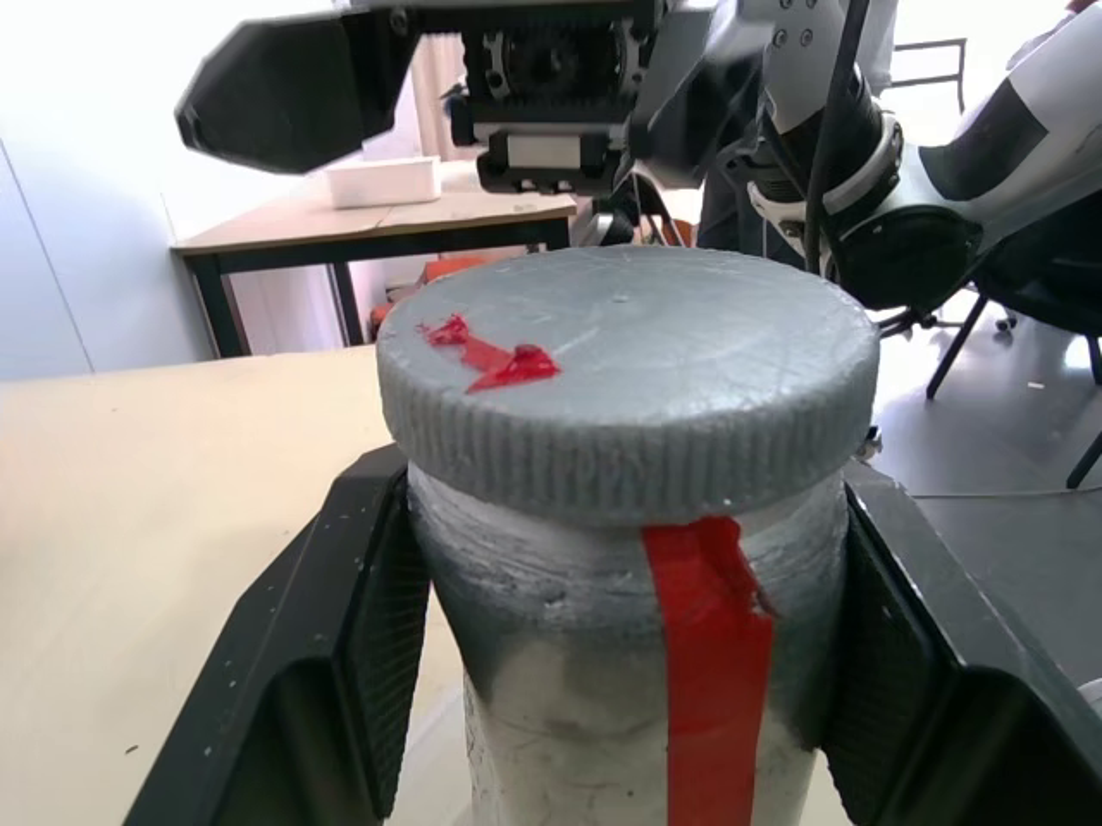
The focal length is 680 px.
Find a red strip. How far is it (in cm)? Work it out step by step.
Location: (706, 690)
Endpoints: (667, 676), (768, 667)
Span in pixels = √((768 - 667)² + (676 - 667)²) = 101 px
Physical span ≈ 1.0 cm
Depth = focal length · physical span / span in pixels = 680 · 1.0 / 101 = 6.7 cm
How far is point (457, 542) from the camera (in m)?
0.068
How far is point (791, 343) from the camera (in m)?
0.064
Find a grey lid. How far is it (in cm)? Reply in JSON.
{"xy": [620, 369], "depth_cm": 6.2}
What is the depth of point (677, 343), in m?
0.066
